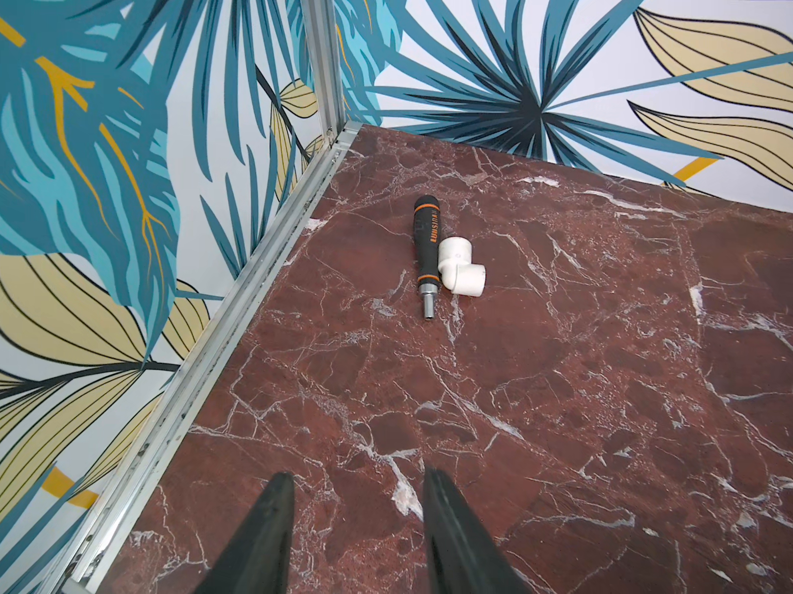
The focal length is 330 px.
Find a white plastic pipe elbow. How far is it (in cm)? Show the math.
Pixel: (462, 275)
Opposite edges: (460, 294), (463, 238)
Apparent span = √((463 − 460)² + (294 − 238)²) = 56 px
True span ≈ 6.1 cm
Depth = focal length × true span / apparent span = 330 × 6.1 / 56 = 35.9 cm
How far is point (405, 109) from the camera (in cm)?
53.1
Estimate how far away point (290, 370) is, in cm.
36.3
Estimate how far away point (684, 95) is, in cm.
38.5
